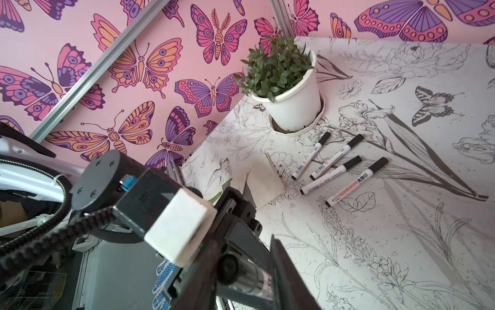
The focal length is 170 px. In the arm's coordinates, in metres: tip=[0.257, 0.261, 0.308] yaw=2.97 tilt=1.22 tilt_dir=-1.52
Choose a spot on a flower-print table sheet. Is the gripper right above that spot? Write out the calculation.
Flower-print table sheet: pixel (399, 249)
Where the gripper would land: (335, 285)
Gap right in the picture ≈ 0.106 m
Gap up in the picture ≈ 0.038 m
Picture right, in the arm's axes = (cos(yaw), sin(yaw)) = (cos(2.97), sin(2.97)) = (-0.985, 0.171)
Picture up, in the arm's axes = (-sin(yaw), cos(yaw)) = (-0.171, -0.985)
Move = gap right × picture right + gap up × picture up = 0.106 × (-0.985, 0.171) + 0.038 × (-0.171, -0.985) = (-0.111, -0.019) m
Goal = tip + move = (0.257, 0.261) + (-0.111, -0.019) = (0.146, 0.242) m
Length of the move = √((-0.111)² + (-0.019)²) = 0.113 m
Lined up (within 0.02 m)? 0.113 ≥ 0.02, so no
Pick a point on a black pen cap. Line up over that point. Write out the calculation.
Black pen cap: pixel (358, 138)
Where the gripper would land: (335, 285)
Gap right in the picture ≈ 0.127 m
Gap up in the picture ≈ 0.235 m
Picture right, in the arm's axes = (cos(yaw), sin(yaw)) = (cos(2.97), sin(2.97)) = (-0.985, 0.171)
Picture up, in the arm's axes = (-sin(yaw), cos(yaw)) = (-0.171, -0.985)
Move = gap right × picture right + gap up × picture up = 0.127 × (-0.985, 0.171) + 0.235 × (-0.171, -0.985) = (-0.165, -0.210) m
Goal = tip + move = (0.257, 0.261) + (-0.165, -0.210) = (0.092, 0.051) m
Length of the move = √((-0.165)² + (-0.210)²) = 0.267 m
Lined up already (within 0.02 m)? 0.267 ≥ 0.02, so no
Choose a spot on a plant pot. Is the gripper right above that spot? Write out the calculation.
Plant pot: pixel (294, 109)
Where the gripper would land: (335, 285)
Gap right in the picture ≈ 0.027 m (as if seen from straight overhead; perspective puts the point's pixel left of the landing spot)
Gap up in the picture ≈ 0.312 m
Picture right, in the arm's axes = (cos(yaw), sin(yaw)) = (cos(2.97), sin(2.97)) = (-0.985, 0.171)
Picture up, in the arm's axes = (-sin(yaw), cos(yaw)) = (-0.171, -0.985)
Move = gap right × picture right + gap up × picture up = 0.027 × (-0.985, 0.171) + 0.312 × (-0.171, -0.985) = (-0.080, -0.303) m
Goal = tip + move = (0.257, 0.261) + (-0.080, -0.303) = (0.177, -0.042) m
Length of the move = √((-0.080)² + (-0.303)²) = 0.313 m
Lined up (within 0.02 m)? 0.313 ≥ 0.02, so no
